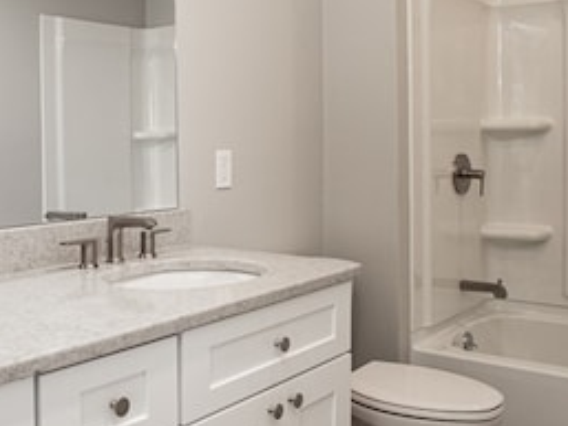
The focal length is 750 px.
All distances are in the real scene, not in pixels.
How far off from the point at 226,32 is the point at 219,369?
4.02ft

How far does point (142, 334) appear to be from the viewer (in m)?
1.23

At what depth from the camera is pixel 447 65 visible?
2.95 m

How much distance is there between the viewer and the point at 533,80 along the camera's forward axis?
3.34 metres

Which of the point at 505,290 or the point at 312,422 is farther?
the point at 505,290

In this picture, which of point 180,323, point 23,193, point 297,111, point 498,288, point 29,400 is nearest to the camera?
point 29,400

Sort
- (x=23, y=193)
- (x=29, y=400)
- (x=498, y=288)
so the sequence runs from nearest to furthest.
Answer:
(x=29, y=400), (x=23, y=193), (x=498, y=288)

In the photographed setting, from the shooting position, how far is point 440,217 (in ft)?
9.63

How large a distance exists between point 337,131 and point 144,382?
167 cm

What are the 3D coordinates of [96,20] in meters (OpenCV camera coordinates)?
(-0.49, -0.50, 1.90)

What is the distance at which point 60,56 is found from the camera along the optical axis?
5.91 ft

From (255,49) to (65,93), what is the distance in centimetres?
80

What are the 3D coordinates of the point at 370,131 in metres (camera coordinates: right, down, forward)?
(0.30, -0.29, 2.69)

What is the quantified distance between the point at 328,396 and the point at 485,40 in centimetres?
208

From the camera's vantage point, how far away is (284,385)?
1617 millimetres

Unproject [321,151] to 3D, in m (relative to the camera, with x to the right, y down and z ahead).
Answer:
(0.13, -0.23, 2.79)

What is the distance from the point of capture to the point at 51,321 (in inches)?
48.7

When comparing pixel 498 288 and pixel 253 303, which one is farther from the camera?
pixel 498 288

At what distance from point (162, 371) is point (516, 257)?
2419 mm

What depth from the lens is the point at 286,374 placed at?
163cm

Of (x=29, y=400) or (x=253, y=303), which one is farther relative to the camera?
(x=253, y=303)

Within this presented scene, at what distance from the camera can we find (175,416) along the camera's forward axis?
1.32 metres

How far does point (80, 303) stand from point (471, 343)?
199 cm
